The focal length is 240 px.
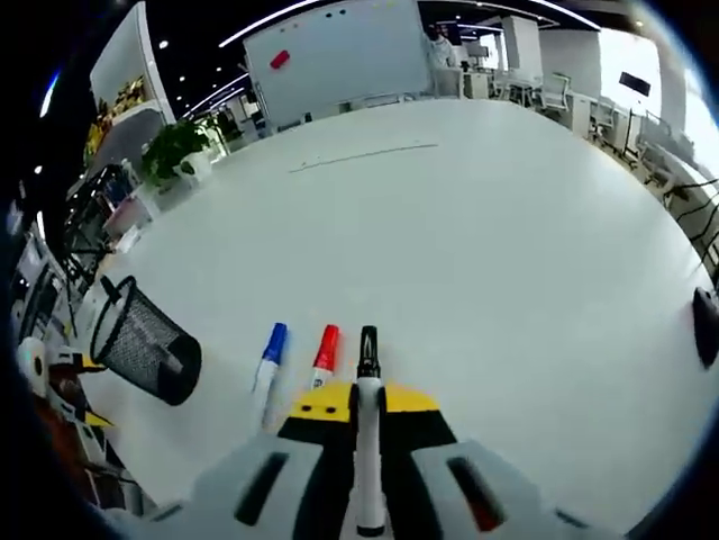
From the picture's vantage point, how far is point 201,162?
670 mm

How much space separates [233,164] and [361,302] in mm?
799

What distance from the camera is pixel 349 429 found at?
66 millimetres

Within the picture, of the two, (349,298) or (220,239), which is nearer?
(349,298)

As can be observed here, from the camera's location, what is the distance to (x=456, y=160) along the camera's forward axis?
314 mm

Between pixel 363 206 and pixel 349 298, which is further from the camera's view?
pixel 363 206

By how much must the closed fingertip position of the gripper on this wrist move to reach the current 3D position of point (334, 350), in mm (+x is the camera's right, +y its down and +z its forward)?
(-36, -3, 21)

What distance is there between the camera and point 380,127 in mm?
510

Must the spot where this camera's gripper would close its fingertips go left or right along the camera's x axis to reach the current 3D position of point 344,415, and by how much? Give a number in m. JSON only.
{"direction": "left", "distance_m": 0.021}

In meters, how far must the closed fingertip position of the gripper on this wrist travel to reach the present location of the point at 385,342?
0.029

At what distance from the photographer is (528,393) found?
4.22 inches

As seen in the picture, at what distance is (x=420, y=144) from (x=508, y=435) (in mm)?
433

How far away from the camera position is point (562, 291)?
0.143 metres

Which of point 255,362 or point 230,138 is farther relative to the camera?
point 230,138

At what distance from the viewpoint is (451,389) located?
0.407 ft

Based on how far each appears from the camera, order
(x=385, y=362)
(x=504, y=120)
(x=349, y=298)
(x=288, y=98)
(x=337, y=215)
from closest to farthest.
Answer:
(x=385, y=362), (x=349, y=298), (x=337, y=215), (x=504, y=120), (x=288, y=98)

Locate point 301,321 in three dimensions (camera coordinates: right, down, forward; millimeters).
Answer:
(-56, 41, 182)

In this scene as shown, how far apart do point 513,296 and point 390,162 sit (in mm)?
279

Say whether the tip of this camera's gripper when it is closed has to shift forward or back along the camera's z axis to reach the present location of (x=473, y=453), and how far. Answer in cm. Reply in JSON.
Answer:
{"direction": "back", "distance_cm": 8.1}

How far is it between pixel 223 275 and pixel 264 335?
0.125 meters

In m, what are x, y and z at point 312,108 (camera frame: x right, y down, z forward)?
(-0.309, -0.852, 1.007)

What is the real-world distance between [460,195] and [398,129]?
1.060 feet

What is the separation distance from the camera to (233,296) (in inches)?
8.63

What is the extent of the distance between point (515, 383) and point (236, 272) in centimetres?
28.7

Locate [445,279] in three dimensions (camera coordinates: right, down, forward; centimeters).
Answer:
(5.8, 0.7, 17.9)

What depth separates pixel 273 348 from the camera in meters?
0.154

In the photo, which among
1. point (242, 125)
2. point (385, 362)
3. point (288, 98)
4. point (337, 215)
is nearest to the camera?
point (385, 362)
